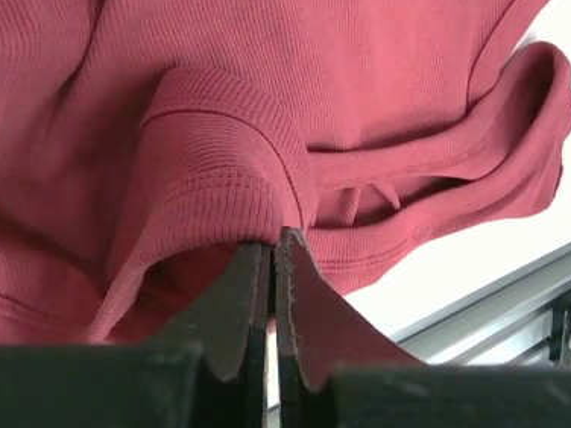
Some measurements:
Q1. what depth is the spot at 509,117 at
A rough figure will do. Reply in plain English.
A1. The distance between the camera and the spot at 509,117 comes out to 32cm.

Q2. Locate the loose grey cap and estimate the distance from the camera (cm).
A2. I can't answer that: there isn't a loose grey cap in the photo.

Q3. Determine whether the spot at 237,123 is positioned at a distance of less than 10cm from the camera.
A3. No.

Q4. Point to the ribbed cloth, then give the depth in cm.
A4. 230,0, 18cm

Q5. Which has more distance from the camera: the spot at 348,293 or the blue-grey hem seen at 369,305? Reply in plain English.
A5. This image doesn't seem to have a blue-grey hem in it.

